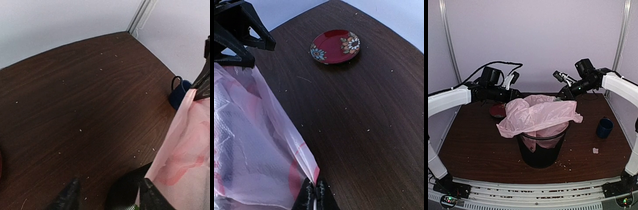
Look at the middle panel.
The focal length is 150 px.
1. Is the flowered red plate @ [335, 46] left or right of the gripper, and by how much?
A) left: 7 centimeters B) right: 7 centimeters
B
2. What is the depth gap between the gripper fingertips and the flowered red plate @ [335, 46], along the approach direction only?
A) 80 centimeters B) 42 centimeters
B
